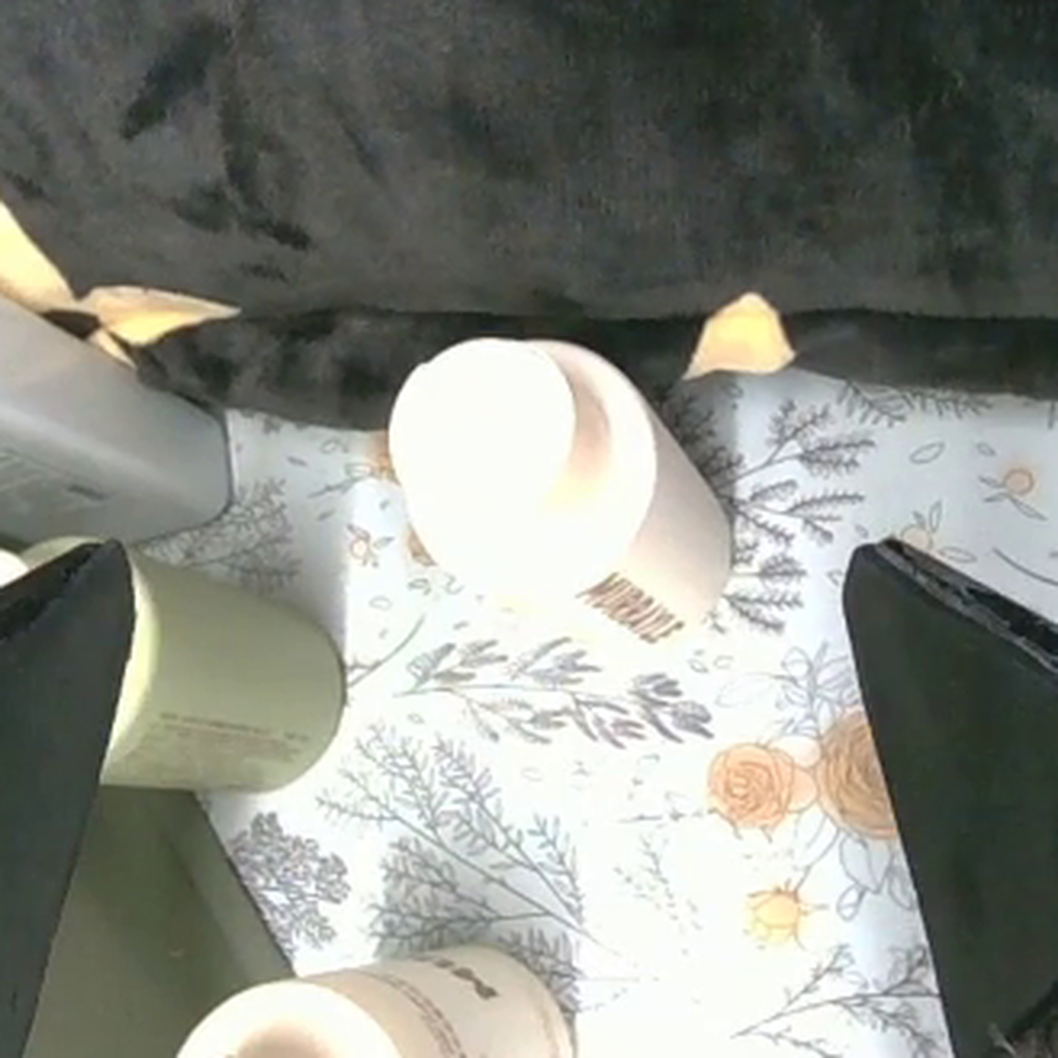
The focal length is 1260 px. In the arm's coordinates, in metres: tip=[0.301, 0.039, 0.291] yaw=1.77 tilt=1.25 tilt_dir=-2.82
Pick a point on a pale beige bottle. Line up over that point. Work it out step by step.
Pale beige bottle: at (432, 1056)
Spot straight below the gripper: (806, 754)
Offset right in the picture ≈ -0.081 m
Offset up in the picture ≈ -0.078 m
Picture right, in the arm's axes = (cos(yaw), sin(yaw)) = (cos(1.77), sin(1.77)) = (-0.198, 0.980)
Picture up, in the arm's axes = (-sin(yaw), cos(yaw)) = (-0.980, -0.198)
Move = offset right · picture right + offset up · picture up = -0.081 · (-0.198, 0.980) + (-0.078) · (-0.980, -0.198) = (0.092, -0.064) m
Target = tip + move = (0.301, 0.039) + (0.092, -0.064) = (0.393, -0.025) m
Distance to move = √(0.092² + (-0.064)²) = 0.112 m
Lined up already (within 0.02 m)? 0.112 ≥ 0.02, so no
